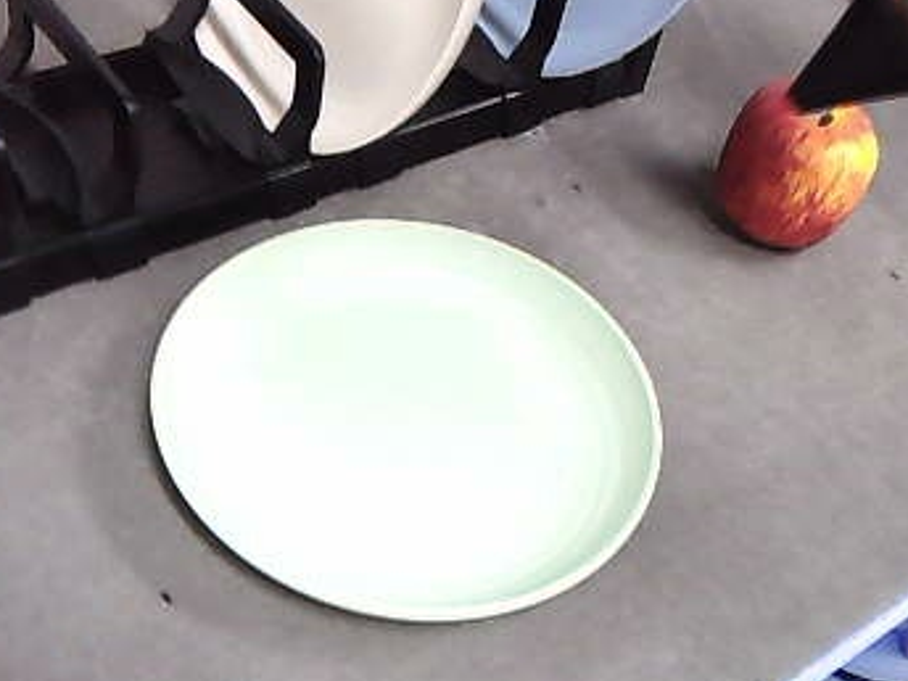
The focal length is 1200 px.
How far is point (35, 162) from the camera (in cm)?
51.6
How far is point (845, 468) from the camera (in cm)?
52.4
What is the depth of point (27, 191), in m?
0.506
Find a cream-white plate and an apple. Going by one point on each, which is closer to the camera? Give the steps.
Cream-white plate: pixel (405, 415), depth ~ 49.0 cm
Apple: pixel (793, 178), depth ~ 56.2 cm
Comparison: 49.0 < 56.2
Closer to the camera: cream-white plate
